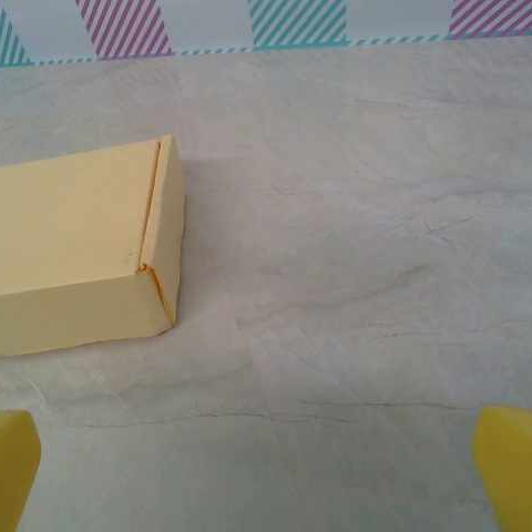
Query: The tan box at (x=51, y=254) sideways from the fingers: how far? Measure in metres. Return JSON. Count right as positive.
Result: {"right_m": -0.087}
Query: How far must the jaws travel forward to reach the level of the tan box at (x=51, y=254)? Measure in metres. Return JSON.
Result: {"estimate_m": 0.104}
